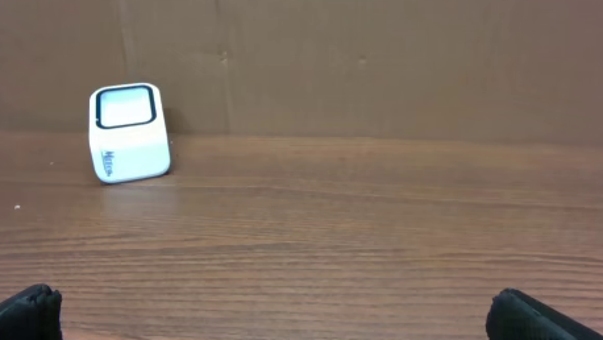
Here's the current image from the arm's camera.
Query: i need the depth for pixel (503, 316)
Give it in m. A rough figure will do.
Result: Somewhere near 0.09 m.
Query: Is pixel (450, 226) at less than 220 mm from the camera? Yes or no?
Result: No
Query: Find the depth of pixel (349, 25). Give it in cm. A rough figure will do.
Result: Pixel (349, 25) sits about 56 cm away.
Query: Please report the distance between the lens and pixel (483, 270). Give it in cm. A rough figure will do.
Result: Somewhere near 38 cm.
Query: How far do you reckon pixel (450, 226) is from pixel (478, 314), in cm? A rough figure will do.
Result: Somewhere around 12 cm.
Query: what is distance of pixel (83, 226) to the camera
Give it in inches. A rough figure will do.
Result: I'd say 17 in.
